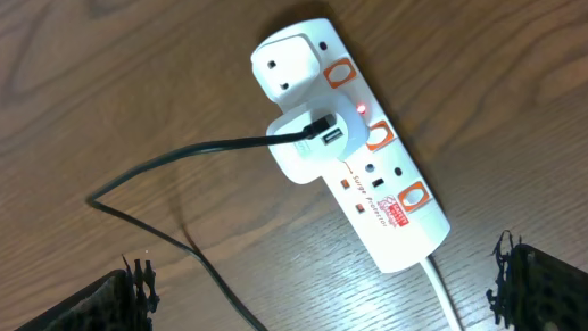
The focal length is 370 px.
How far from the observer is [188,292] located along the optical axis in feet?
1.22

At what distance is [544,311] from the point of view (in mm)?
76

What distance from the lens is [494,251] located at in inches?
11.70

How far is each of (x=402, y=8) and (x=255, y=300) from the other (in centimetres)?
28.8

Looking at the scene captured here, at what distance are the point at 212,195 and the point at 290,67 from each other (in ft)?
0.47

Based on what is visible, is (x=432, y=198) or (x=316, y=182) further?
(x=316, y=182)

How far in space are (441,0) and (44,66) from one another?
0.36 metres

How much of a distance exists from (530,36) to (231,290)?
1.089 feet

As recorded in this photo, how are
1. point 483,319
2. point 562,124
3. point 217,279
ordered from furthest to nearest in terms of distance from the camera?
point 217,279 > point 483,319 > point 562,124

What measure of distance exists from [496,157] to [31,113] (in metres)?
0.43

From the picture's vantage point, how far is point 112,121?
35.0 centimetres

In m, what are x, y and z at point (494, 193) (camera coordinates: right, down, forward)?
(0.159, 0.023, 0.287)

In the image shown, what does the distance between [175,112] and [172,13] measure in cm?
8.5

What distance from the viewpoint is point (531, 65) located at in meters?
0.26

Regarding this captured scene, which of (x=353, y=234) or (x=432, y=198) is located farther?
(x=353, y=234)

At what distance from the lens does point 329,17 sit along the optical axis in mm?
286

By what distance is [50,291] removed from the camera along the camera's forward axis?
41.3cm

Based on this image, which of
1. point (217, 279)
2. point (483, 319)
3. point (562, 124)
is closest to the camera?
point (562, 124)

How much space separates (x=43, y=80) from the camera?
14.06 inches

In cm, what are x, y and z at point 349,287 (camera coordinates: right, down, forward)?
(5.0, 10.9, 33.2)

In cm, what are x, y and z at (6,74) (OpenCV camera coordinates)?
(-28.1, -8.9, 36.5)

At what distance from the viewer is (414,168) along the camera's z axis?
280 millimetres

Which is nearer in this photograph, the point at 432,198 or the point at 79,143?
the point at 432,198
